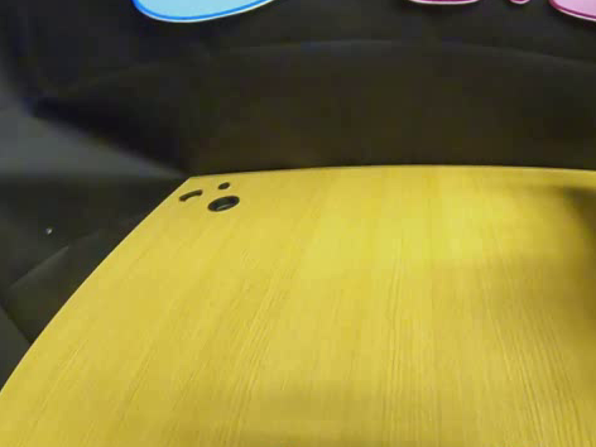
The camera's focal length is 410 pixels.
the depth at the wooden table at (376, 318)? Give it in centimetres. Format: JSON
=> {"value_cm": 37.2}
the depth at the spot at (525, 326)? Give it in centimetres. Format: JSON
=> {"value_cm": 32.0}
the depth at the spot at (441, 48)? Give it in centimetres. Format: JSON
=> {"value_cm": 52.5}
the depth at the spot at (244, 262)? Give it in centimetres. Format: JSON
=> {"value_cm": 50.9}
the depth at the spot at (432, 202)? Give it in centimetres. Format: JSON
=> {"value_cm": 56.9}
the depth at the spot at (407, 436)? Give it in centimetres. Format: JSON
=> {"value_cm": 24.6}
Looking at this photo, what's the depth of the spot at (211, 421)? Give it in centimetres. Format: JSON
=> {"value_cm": 29.1}
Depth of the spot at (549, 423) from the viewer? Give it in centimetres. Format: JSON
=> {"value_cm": 22.1}
